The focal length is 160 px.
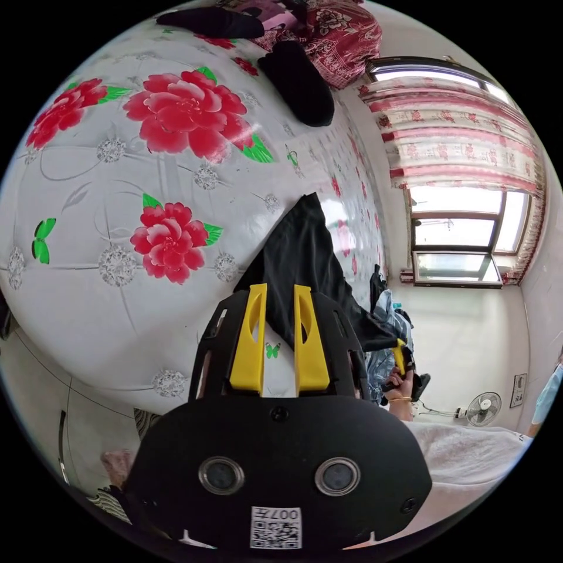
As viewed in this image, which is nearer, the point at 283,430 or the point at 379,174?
the point at 283,430

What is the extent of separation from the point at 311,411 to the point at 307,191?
36.5cm

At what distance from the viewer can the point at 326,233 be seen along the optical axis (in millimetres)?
351

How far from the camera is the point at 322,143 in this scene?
414 mm

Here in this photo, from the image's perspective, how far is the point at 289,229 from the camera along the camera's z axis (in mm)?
262

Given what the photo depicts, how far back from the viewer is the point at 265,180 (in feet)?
0.718

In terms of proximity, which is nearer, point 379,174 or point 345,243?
point 345,243

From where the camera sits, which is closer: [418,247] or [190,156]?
[190,156]

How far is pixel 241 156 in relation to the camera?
0.588 ft

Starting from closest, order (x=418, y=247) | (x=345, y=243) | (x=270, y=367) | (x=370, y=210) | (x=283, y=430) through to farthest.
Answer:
(x=283, y=430)
(x=270, y=367)
(x=345, y=243)
(x=370, y=210)
(x=418, y=247)

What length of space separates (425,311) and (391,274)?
2.559 feet

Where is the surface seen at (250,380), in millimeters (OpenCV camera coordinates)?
(-14, 39, 62)

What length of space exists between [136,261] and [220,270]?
0.085m

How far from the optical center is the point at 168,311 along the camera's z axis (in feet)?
0.402

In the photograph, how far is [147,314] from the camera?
0.107 metres

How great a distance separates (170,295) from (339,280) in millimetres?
377

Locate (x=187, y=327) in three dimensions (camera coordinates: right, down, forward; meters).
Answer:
(-0.089, 0.038, 0.136)

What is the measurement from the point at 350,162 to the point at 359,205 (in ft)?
0.843

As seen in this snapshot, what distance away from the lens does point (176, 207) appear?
0.126 metres

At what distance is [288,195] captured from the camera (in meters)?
0.264

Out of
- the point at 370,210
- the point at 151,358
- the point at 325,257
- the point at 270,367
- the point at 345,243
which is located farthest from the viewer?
the point at 370,210

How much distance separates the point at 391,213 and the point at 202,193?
1993 millimetres

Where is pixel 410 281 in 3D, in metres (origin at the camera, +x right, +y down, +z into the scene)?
(1.845, -0.077, 1.957)
